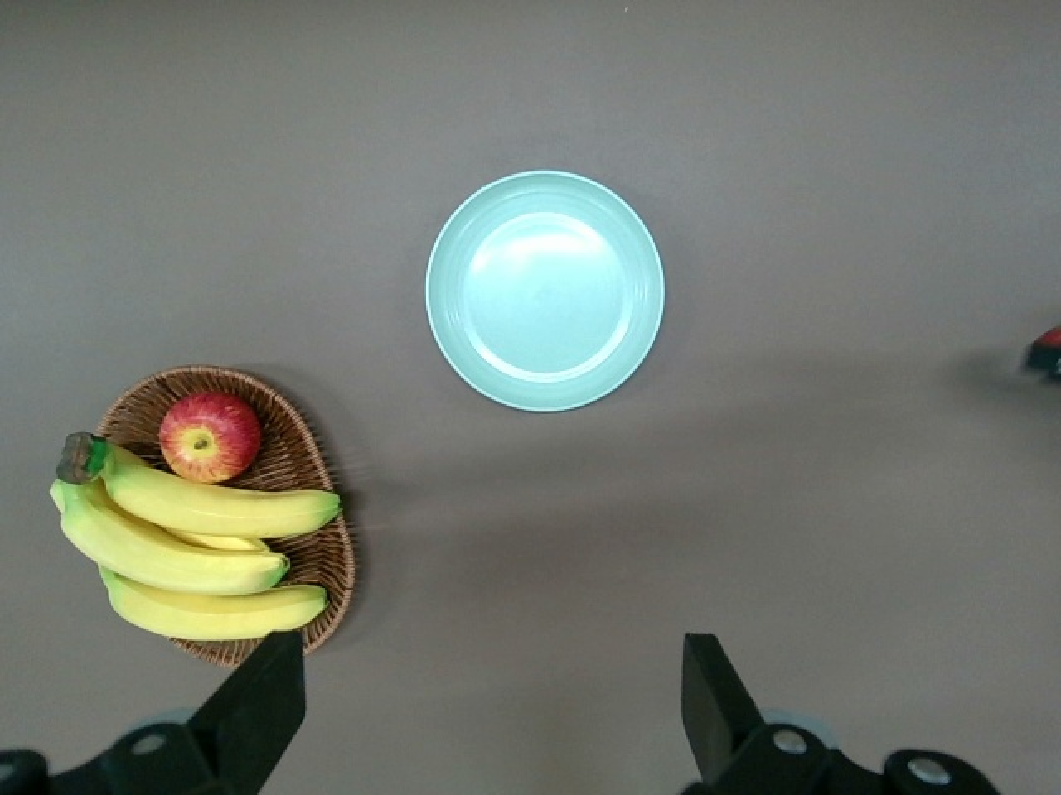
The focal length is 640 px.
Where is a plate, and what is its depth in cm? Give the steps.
Pixel: (542, 269)
Opposite edges: (545, 171), (545, 411)
Size in pixels = 411 - 171 = 240 px
True size ≈ 19.9 cm
Depth = focal length × true size / size in pixels = 640 × 19.9 / 240 = 53.1 cm
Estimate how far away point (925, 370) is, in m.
0.557
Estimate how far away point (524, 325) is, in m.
0.552
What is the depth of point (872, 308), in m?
0.551
